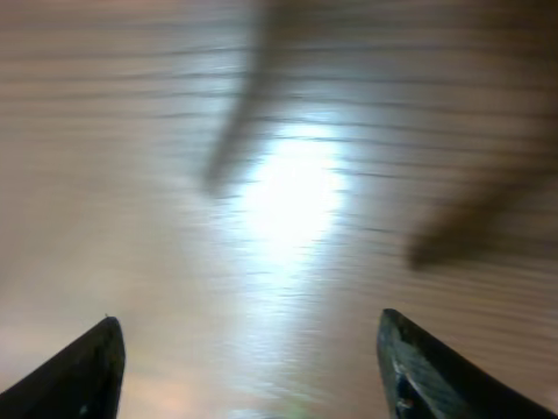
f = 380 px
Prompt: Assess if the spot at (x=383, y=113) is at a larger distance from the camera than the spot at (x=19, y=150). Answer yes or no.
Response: No.

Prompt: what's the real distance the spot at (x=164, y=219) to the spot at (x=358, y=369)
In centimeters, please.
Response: 9.3 cm.

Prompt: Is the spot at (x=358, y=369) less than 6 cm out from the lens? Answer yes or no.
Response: No.

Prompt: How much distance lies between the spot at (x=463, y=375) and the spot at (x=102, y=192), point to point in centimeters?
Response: 11.0 cm.

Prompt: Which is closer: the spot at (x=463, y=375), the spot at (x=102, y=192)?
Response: The spot at (x=463, y=375).

